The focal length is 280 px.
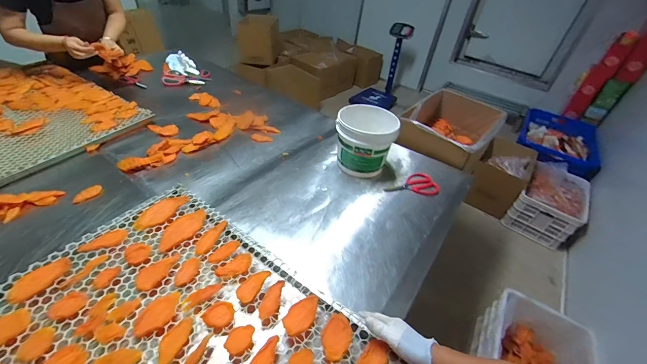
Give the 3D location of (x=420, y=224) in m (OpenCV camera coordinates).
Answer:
(0.275, 0.120, 0.805)

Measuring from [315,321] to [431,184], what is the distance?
1.892 feet

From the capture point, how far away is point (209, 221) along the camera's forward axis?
728mm

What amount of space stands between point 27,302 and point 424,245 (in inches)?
34.32

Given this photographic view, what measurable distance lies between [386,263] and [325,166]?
39.8cm

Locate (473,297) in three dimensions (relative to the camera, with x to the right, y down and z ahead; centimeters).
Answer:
(75.2, 57.9, 142.8)

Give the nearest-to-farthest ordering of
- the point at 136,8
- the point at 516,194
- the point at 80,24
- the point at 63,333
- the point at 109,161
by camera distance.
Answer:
the point at 63,333
the point at 109,161
the point at 80,24
the point at 516,194
the point at 136,8

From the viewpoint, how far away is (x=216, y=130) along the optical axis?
106.2 cm

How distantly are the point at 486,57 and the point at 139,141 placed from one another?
2.539 m

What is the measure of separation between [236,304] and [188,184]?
40.8 centimetres

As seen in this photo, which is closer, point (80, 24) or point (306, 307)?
point (306, 307)

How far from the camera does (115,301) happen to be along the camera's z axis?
57.5cm

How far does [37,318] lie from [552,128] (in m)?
2.401

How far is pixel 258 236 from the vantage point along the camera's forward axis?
0.733m

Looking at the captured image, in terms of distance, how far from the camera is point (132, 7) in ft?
6.919

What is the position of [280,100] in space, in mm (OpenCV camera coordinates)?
(-184, -345, 1208)

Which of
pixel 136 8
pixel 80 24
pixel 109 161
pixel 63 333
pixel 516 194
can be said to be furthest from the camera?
pixel 136 8

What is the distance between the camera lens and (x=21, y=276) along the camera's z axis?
59.1 cm

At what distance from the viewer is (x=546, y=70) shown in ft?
7.056

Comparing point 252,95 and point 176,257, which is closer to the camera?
point 176,257

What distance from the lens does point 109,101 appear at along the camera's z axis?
1.061 metres

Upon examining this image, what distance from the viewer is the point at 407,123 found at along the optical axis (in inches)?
42.07

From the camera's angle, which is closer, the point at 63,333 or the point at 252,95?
the point at 63,333
